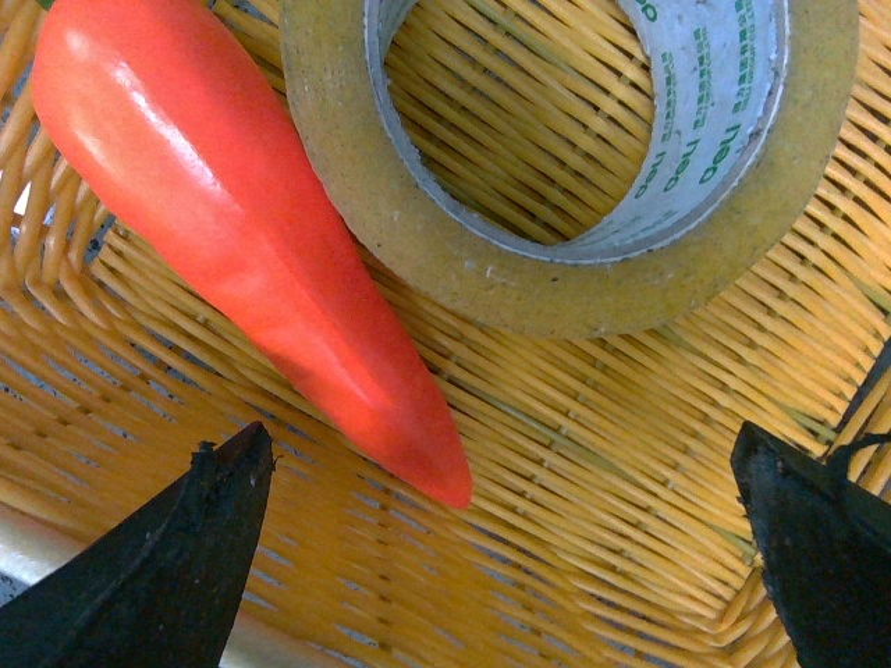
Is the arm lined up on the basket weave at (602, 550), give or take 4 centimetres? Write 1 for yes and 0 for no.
0
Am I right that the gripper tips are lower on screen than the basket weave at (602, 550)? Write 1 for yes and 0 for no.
0
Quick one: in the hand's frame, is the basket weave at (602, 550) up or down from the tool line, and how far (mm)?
73 down
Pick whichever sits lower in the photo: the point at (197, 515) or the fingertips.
the point at (197, 515)
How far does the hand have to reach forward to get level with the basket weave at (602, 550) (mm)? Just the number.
36
